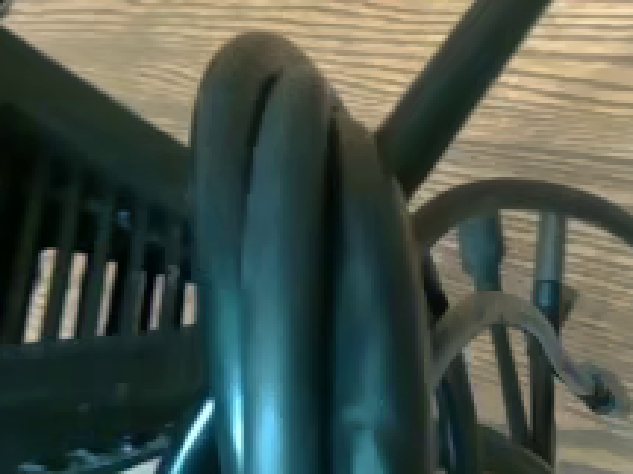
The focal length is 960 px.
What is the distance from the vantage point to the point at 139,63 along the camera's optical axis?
53.5cm

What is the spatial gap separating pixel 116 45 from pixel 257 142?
49.5 cm

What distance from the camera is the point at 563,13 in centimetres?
34.9

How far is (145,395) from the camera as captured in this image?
0.12m

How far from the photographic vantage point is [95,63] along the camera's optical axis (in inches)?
22.26

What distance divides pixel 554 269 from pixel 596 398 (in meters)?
0.05

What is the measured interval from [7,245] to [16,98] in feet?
0.06

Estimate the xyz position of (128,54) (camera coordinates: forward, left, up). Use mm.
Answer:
(544, 107, 103)

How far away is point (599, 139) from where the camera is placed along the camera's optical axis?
331 millimetres

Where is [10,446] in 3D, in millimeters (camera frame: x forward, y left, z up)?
(114, 37, -25)

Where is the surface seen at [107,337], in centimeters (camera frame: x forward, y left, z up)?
(11.7, 2.6, -1.2)

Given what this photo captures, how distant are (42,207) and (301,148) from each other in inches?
2.47

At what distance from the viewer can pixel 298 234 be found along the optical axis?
74 mm

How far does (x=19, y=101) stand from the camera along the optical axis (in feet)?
0.42

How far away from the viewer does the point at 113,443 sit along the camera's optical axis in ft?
0.40

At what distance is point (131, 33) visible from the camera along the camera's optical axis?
0.54m

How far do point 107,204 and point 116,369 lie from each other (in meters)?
0.03
